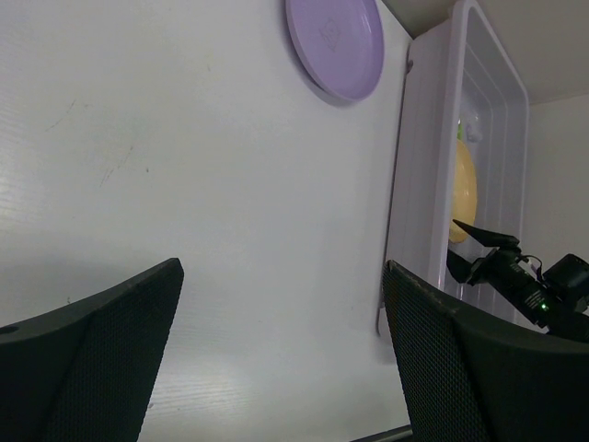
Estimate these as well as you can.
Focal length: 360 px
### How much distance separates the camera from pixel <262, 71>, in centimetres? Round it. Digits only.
41

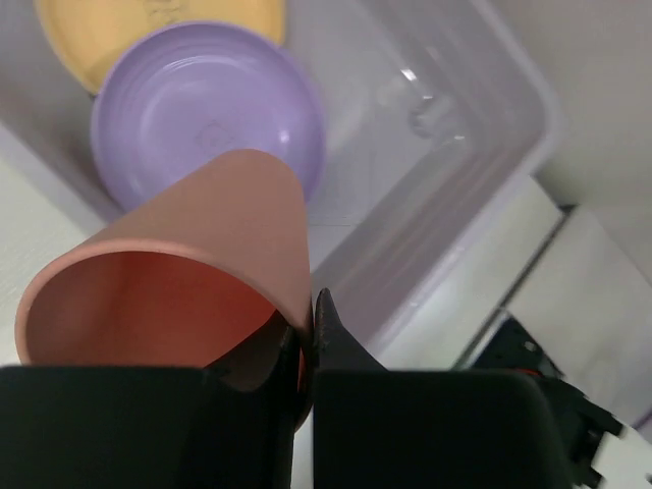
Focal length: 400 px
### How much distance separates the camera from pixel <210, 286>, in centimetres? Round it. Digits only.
18

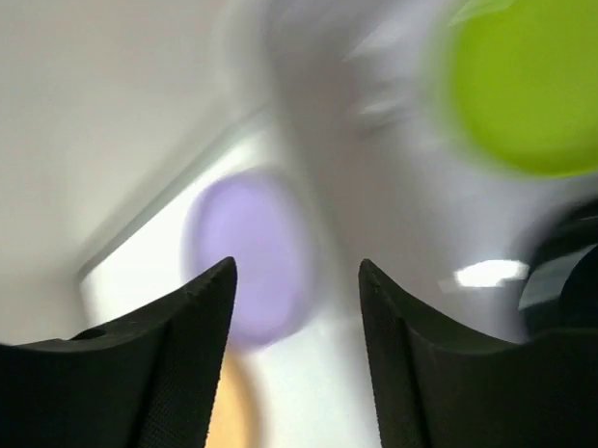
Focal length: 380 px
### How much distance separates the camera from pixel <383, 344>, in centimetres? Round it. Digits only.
10

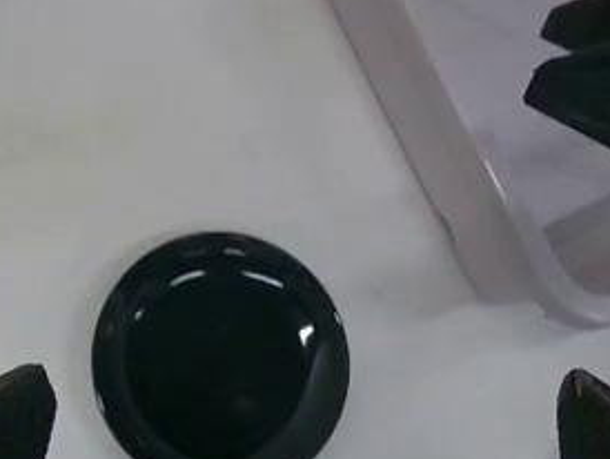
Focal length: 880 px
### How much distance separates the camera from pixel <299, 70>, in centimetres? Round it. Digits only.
58

